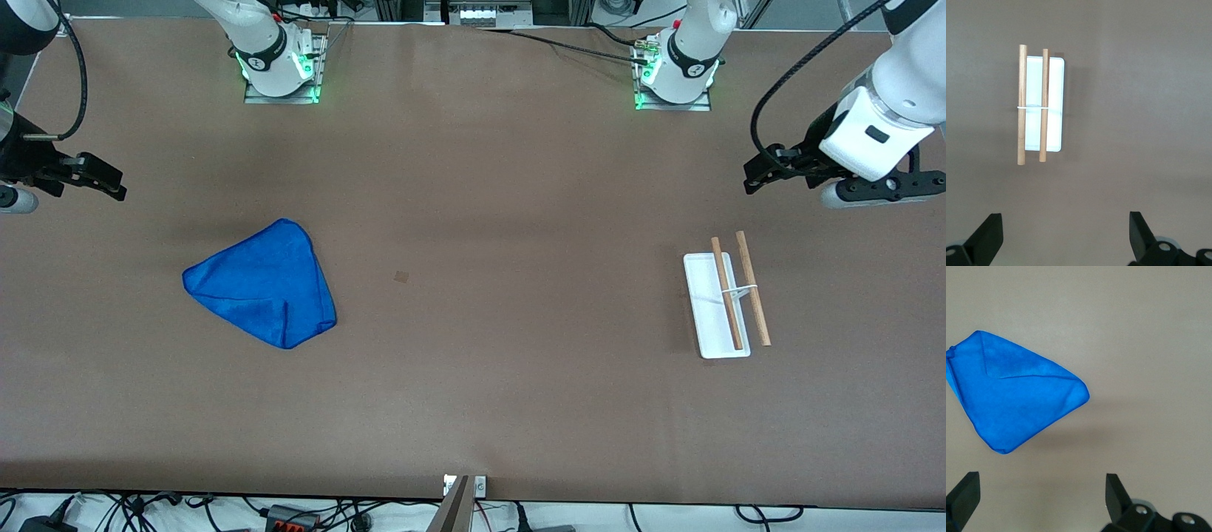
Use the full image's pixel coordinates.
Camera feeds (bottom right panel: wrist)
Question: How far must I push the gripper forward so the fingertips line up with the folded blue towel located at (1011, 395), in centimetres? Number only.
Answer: 38.0

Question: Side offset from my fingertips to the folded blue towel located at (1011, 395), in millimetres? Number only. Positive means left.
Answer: 105

